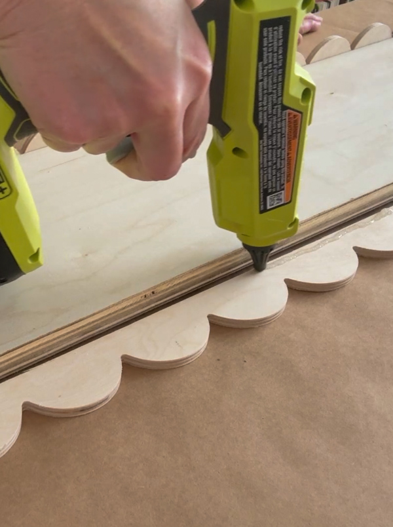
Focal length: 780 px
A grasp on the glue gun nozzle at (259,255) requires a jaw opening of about 1.9 cm.
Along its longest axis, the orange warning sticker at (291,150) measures 6.4 cm.
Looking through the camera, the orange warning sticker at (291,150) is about 54.6 cm away.
